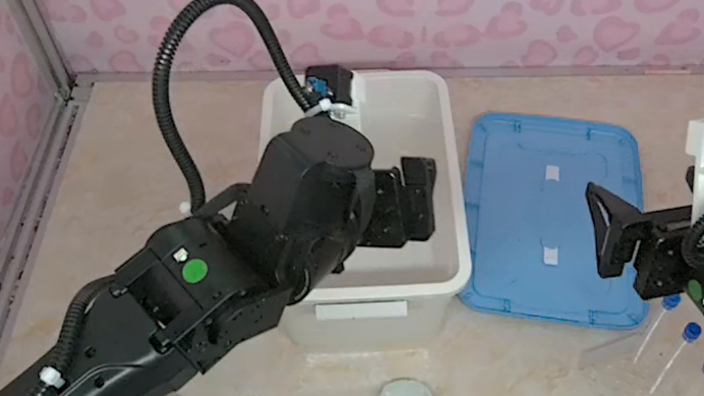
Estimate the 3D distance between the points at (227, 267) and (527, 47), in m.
0.87
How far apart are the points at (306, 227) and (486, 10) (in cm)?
75.4
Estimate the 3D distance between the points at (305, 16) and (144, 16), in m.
0.25
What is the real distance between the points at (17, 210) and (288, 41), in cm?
47.8
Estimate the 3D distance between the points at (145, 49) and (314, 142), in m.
0.83
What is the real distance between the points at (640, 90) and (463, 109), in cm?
28.7
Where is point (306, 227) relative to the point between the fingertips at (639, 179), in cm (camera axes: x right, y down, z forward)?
-26.9, 2.2, -16.2
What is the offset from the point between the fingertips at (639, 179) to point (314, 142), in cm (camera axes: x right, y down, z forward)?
-26.3, -3.3, -17.0
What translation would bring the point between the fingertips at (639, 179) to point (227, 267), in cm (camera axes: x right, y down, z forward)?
-31.3, 4.3, -19.5
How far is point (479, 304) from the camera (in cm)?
97.0
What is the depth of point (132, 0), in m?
1.15
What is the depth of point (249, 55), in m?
1.24
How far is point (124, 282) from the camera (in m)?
0.46
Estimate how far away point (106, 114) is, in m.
1.19
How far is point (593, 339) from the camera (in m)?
0.94
